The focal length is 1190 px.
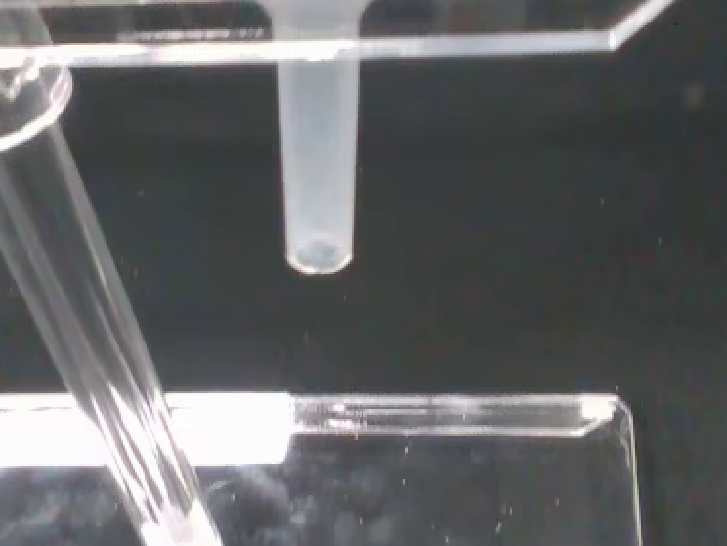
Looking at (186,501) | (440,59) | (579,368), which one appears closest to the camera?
(186,501)

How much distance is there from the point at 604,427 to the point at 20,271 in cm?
15.3

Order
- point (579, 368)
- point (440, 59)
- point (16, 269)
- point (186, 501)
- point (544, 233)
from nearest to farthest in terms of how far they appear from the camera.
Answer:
point (16, 269) → point (186, 501) → point (579, 368) → point (544, 233) → point (440, 59)

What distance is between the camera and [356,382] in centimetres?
30.7

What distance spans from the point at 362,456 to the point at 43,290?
117 mm

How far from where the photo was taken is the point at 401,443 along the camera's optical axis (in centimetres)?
28.9

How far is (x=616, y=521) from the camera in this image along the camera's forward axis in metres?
0.267

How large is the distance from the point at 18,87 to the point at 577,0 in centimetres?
7.8

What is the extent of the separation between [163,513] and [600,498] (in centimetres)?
9.9

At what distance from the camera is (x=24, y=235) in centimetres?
18.0

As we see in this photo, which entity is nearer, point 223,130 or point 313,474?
point 313,474

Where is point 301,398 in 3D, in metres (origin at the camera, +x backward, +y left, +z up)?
(-0.303, 0.016, -0.032)

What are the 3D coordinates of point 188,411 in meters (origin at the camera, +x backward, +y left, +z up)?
(-0.304, 0.045, -0.036)

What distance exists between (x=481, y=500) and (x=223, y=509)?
2.39 inches

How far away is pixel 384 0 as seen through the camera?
11.3 centimetres

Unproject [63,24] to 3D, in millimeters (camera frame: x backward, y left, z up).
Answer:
(-117, 29, 24)

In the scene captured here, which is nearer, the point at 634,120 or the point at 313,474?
the point at 313,474

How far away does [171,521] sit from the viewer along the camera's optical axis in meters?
0.248

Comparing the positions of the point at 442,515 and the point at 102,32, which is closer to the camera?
the point at 102,32

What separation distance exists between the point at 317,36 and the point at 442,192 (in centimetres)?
24.0

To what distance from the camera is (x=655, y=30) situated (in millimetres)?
395

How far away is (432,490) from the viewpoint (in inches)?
10.97

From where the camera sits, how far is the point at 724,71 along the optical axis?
37.6 centimetres
